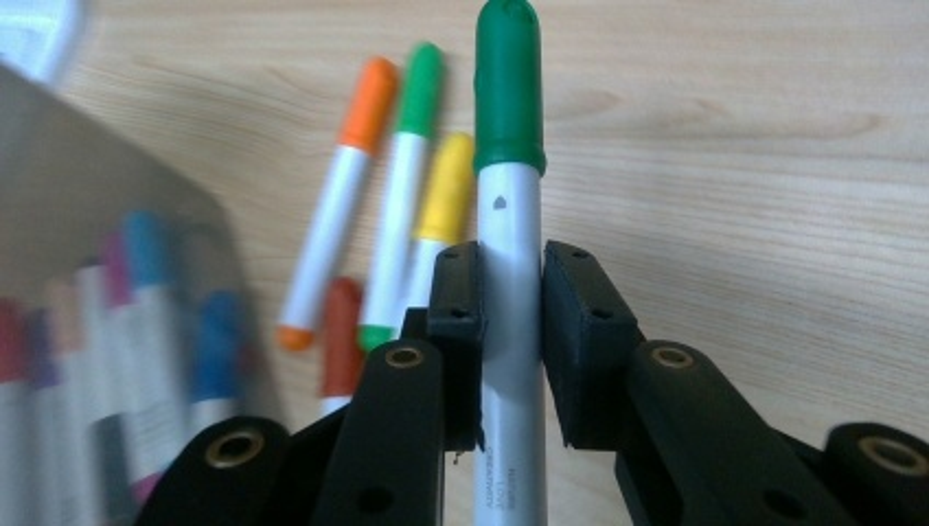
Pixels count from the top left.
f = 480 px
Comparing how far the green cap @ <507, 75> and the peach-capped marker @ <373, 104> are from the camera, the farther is the peach-capped marker.
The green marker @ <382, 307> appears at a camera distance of 182 millimetres.
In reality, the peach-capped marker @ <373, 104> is 15 millimetres wide.
